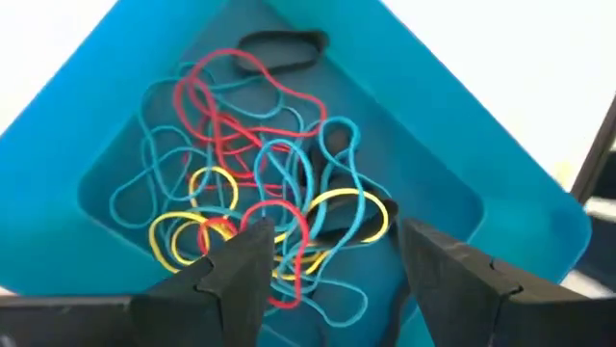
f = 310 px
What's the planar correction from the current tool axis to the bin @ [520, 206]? 12.8 cm to the right / 3.3 cm down
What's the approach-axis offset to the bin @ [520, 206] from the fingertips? About 9.0 cm
